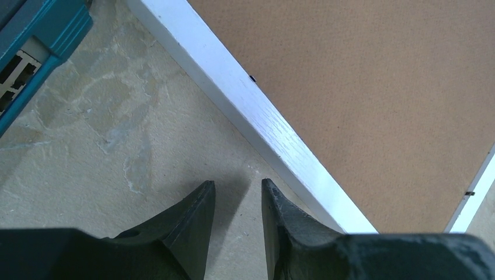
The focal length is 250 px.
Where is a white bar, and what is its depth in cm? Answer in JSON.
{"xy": [169, 17], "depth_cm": 12.5}
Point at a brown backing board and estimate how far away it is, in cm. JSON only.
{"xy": [372, 70], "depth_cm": 20.0}
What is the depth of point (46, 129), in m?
0.121
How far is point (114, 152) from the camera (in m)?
0.132
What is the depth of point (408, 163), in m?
0.216
